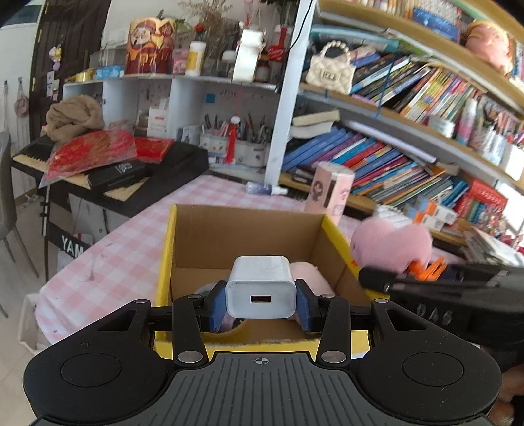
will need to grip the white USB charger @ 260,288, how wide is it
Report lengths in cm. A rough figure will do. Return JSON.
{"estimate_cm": 4}

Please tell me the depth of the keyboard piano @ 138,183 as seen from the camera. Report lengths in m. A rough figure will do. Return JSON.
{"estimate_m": 0.58}

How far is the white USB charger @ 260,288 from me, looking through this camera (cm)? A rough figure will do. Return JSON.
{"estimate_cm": 12}

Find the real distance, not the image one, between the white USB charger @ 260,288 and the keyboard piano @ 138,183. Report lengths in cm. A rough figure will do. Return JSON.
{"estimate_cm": 58}

